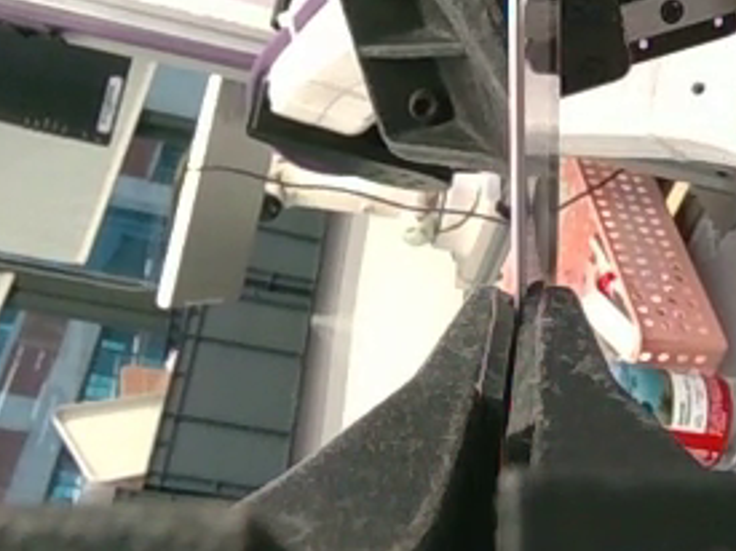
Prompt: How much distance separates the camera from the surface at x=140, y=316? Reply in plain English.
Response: The surface at x=140, y=316 sits 329.2 cm from the camera.

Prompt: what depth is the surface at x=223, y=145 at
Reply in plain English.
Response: From where the picture was taken, the surface at x=223, y=145 is about 108.8 cm away.

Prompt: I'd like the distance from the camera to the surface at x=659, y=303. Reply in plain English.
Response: The surface at x=659, y=303 appears at a camera distance of 88.3 cm.

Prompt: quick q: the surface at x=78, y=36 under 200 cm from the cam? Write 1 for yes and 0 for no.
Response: 1

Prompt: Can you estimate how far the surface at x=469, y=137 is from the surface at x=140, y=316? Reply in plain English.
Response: The estimated distance from the surface at x=469, y=137 to the surface at x=140, y=316 is 311.3 cm.

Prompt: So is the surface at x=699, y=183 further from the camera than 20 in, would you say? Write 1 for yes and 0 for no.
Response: 1

